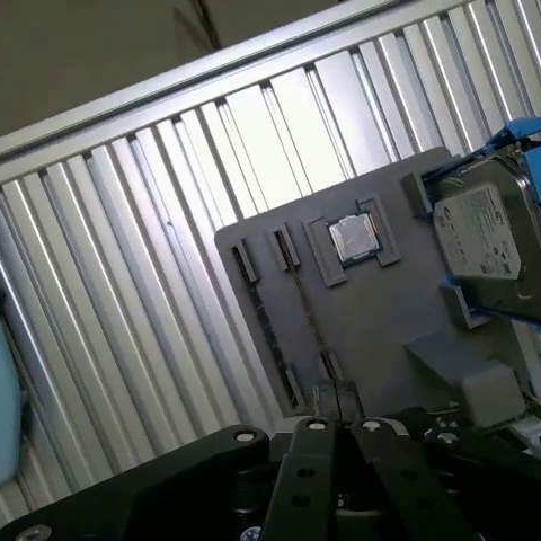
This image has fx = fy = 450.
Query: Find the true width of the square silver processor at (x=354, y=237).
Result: Approximately 0.033 m.
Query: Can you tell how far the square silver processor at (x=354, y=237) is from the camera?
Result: The square silver processor at (x=354, y=237) sits about 0.352 m away.
